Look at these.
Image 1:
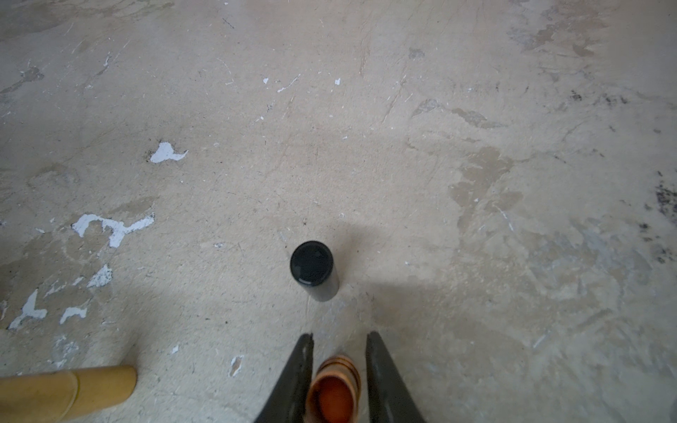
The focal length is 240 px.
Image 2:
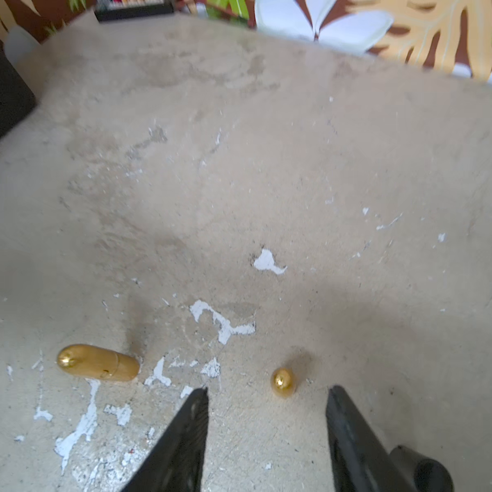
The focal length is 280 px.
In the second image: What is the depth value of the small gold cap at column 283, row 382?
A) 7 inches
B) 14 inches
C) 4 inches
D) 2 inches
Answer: A)
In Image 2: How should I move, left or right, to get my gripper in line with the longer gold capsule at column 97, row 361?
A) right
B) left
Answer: B)
